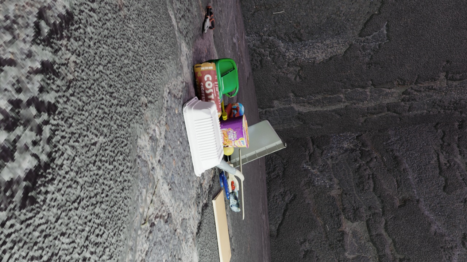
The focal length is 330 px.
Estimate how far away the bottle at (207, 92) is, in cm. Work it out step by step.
Edge pixels: (210, 62), (218, 117)
Physical size: about 14.5 cm
Size in pixels = sqrt((218 - 210)^2 + (117 - 62)^2) = 56 px
Distance from the camera = focal length * physical size / size in pixels = 330 * 14.5 / 56 = 85.4 cm
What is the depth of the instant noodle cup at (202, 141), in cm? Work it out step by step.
Edge pixels: (195, 96), (210, 168)
Physical size: about 17.6 cm
Size in pixels = sqrt((210 - 195)^2 + (168 - 96)^2) = 74 px
Distance from the camera = focal length * physical size / size in pixels = 330 * 17.6 / 74 = 78.5 cm
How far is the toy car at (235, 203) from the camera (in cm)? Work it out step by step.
Edge pixels: (232, 192), (236, 212)
Physical size: about 7.1 cm
Size in pixels = sqrt((236 - 232)^2 + (212 - 192)^2) = 20 px
Distance from the camera = focal length * physical size / size in pixels = 330 * 7.1 / 20 = 117.2 cm
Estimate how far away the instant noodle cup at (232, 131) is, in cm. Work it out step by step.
Edge pixels: (243, 114), (243, 147)
Physical size: about 10.6 cm
Size in pixels = 147 - 114 = 33 px
Distance from the camera = focal length * physical size / size in pixels = 330 * 10.6 / 33 = 106.0 cm
